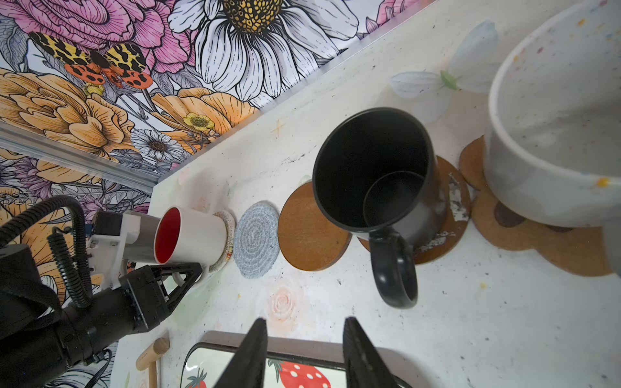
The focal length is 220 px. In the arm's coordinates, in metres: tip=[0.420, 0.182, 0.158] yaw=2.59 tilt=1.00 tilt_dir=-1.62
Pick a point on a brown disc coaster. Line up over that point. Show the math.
Brown disc coaster: pixel (454, 220)
Where the gripper would land: (394, 308)
Offset right in the image ≈ 0.062 m
Offset up in the image ≈ 0.067 m
Image right, in the arm's axes = (cos(yaw), sin(yaw)) = (cos(2.59), sin(2.59)) = (-0.852, 0.524)
Image up, in the arm's axes = (-sin(yaw), cos(yaw)) = (-0.524, -0.852)
Move = offset right × image right + offset up × image up = 0.062 × (-0.852, 0.524) + 0.067 × (-0.524, -0.852) = (-0.088, -0.025) m
Goal = tip + move = (0.420, 0.182) + (-0.088, -0.025) = (0.332, 0.157) m
Length of the move = √((-0.088)² + (-0.025)²) = 0.091 m
Lined up before the move (within 0.02 m)? 0.091 ≥ 0.02, so no
